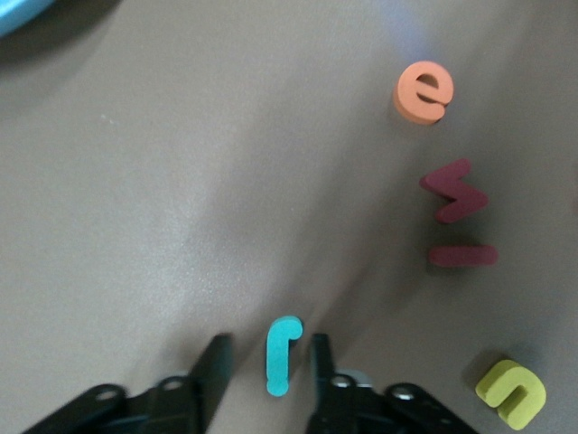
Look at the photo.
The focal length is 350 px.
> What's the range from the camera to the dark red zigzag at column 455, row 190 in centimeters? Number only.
15.7
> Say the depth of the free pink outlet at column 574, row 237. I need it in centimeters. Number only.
No free pink outlet in view.
